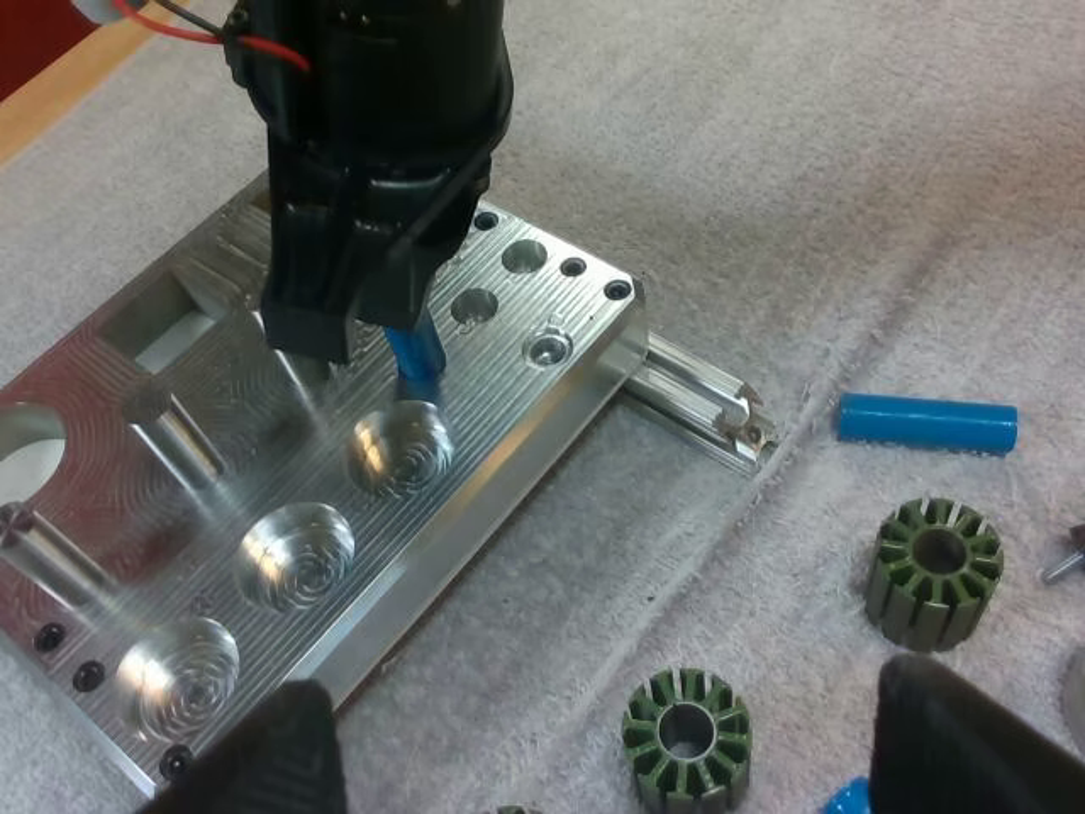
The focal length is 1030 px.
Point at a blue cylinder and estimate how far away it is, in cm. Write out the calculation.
Pixel: (890, 419)
Opposite edges: (926, 446), (930, 401)
Size in the image = sqrt((930 - 926)**2 + (446 - 401)**2) = 45 px
Real size ~ 1.8 cm
Depth = focal length * real size / size in the image = 1030 * 1.8 / 45 = 41.2 cm
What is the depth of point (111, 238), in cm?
53.2
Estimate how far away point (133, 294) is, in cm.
42.9
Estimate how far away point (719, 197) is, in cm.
49.6
